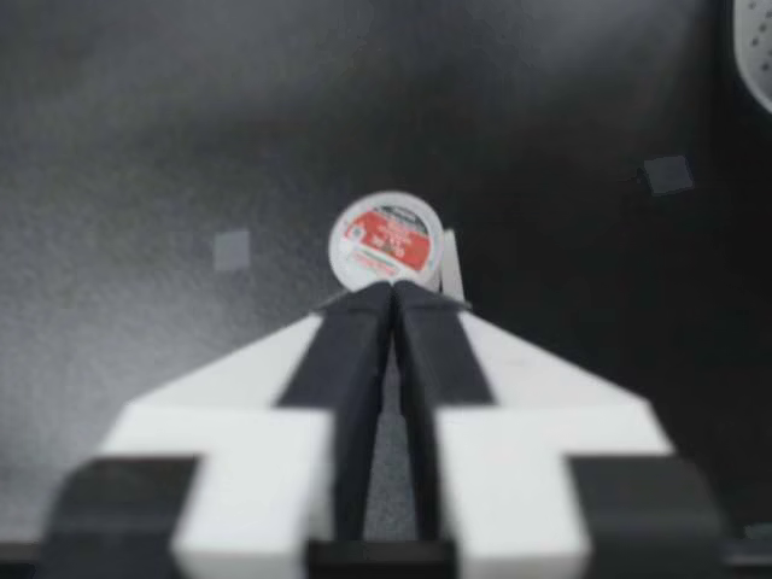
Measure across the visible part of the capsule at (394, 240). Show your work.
Real span ~ 4.9 cm
Edge pixels: (329, 240), (443, 241)
Span in the image = sqrt((443 - 329)**2 + (241 - 240)**2) = 114 px
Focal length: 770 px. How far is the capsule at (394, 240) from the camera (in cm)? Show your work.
Distance from the camera = focal length * real span / span in the image = 770 * 4.9 / 114 = 33.1 cm
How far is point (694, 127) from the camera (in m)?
0.371
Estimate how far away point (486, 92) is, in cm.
39.8
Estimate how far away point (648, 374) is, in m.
0.329
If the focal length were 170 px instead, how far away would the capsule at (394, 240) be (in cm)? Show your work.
Distance from the camera = focal length * real span / span in the image = 170 * 4.9 / 114 = 7.3 cm
